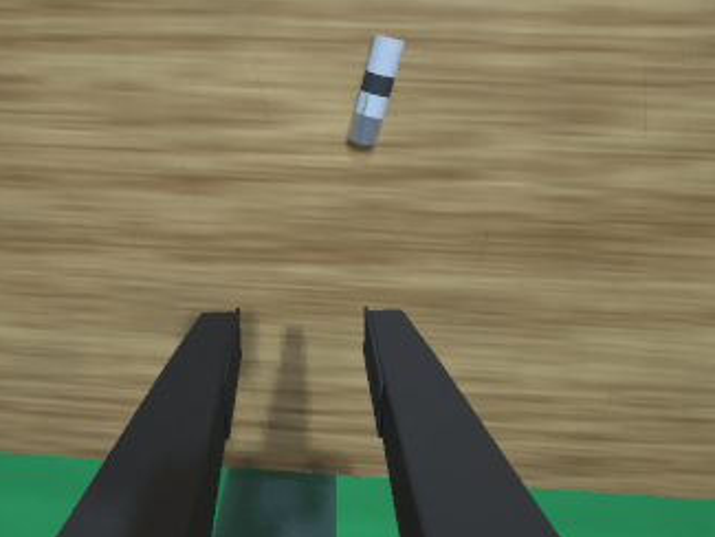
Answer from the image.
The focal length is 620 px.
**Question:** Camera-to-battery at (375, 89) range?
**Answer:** 0.281 meters.

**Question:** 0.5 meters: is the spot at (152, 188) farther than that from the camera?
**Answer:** No.

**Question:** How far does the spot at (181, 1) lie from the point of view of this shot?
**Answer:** 0.273 meters.

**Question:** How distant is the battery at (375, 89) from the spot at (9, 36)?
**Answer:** 0.179 meters.

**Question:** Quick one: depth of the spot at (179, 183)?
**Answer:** 0.309 meters.

